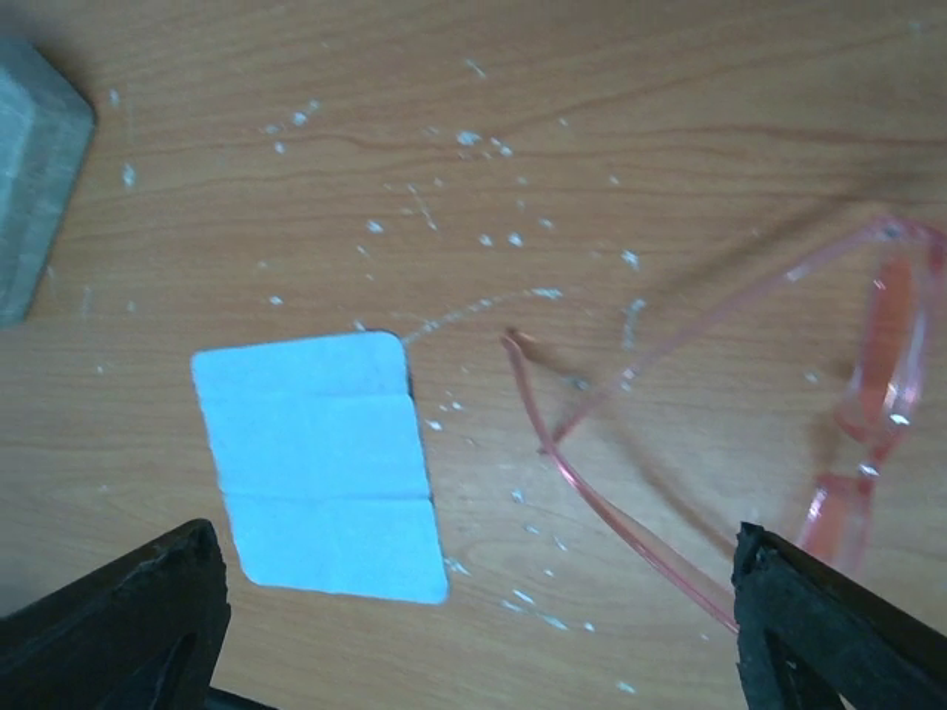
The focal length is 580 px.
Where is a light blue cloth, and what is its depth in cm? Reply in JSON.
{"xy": [311, 420], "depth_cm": 29.0}
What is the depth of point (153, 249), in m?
0.305
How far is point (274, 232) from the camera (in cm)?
27.3
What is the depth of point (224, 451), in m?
0.320
